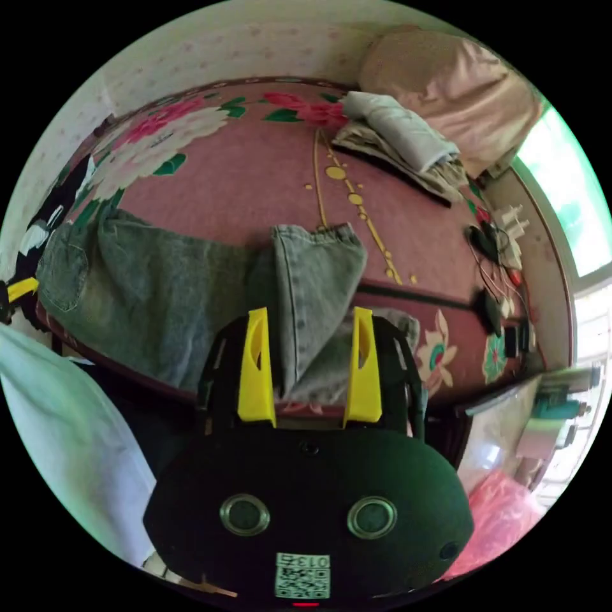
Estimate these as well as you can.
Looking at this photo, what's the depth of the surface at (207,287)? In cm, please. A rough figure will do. 29
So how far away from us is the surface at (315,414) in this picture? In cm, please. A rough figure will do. 29
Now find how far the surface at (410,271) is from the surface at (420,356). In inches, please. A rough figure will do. 7
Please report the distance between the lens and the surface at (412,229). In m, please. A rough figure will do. 0.38
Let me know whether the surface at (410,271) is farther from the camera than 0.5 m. No.
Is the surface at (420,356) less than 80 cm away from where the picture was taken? Yes.
